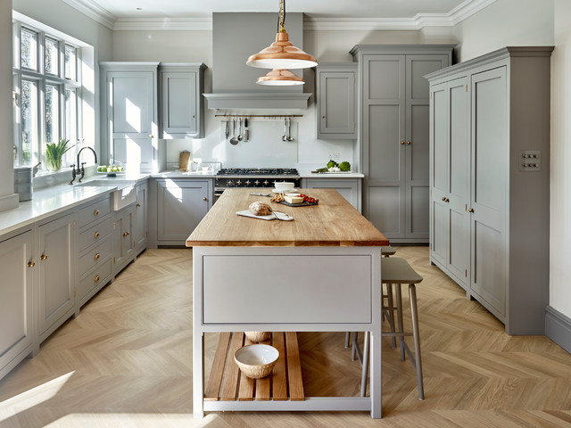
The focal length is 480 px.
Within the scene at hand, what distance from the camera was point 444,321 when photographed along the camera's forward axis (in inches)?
142

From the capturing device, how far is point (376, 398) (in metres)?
2.31

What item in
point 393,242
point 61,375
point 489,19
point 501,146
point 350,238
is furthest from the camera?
point 393,242

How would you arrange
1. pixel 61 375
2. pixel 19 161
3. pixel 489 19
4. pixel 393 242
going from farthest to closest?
pixel 393 242 → pixel 489 19 → pixel 19 161 → pixel 61 375

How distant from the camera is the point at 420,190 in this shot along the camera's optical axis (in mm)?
6082

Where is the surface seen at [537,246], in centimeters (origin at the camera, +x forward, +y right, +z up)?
(327, 173, -22)

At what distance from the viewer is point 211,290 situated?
7.37ft

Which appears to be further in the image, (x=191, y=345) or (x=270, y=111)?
(x=270, y=111)

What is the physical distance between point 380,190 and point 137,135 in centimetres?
315

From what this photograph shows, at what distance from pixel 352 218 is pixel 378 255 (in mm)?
604

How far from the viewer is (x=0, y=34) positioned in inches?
125

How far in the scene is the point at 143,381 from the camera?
2.68m

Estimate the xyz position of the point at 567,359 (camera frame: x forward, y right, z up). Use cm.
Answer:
(294, 174, -90)

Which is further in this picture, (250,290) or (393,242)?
(393,242)

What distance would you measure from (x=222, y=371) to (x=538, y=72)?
2.77 meters

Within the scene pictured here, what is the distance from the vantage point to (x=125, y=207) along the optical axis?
16.3 ft

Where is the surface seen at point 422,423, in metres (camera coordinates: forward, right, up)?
(2.26, 0.65, -1.00)

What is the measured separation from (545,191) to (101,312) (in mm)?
3399

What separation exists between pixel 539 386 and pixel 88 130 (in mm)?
5322

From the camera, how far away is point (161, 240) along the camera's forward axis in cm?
603

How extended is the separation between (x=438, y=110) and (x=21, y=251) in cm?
383

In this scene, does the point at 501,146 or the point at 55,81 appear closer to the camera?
the point at 501,146

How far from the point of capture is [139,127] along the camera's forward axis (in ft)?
19.7
